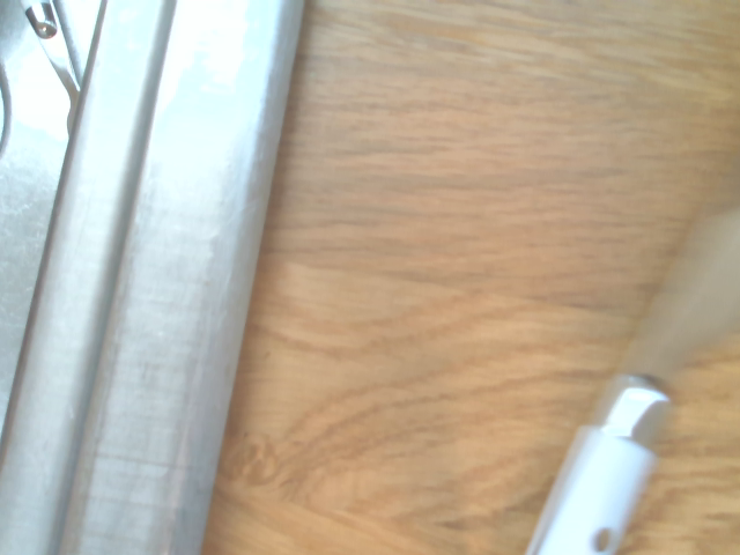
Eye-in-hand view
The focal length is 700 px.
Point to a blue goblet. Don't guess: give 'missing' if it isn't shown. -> missing
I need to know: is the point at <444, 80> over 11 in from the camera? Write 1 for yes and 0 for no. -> 0
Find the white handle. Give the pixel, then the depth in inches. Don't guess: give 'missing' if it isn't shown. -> <589, 486>, 5.6 in
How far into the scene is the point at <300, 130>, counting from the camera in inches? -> 6.1
